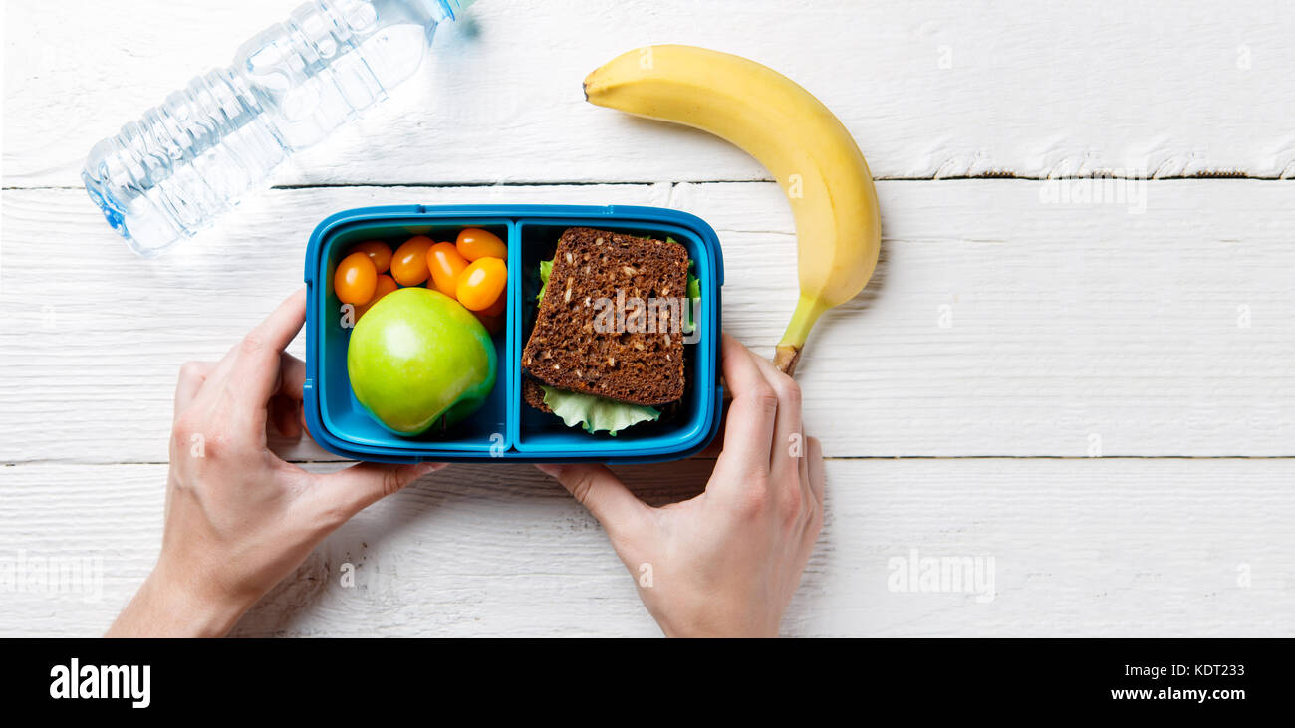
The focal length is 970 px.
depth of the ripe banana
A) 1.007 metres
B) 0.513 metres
B
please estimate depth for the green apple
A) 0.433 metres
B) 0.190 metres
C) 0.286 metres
A
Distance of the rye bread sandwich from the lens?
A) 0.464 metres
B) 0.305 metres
A
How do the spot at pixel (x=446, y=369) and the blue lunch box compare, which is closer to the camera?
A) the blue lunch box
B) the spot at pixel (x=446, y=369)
B
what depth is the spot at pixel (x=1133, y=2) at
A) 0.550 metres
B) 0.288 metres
A
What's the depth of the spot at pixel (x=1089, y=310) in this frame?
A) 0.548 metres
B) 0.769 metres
A
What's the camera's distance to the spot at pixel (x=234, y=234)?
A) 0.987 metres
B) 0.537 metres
B
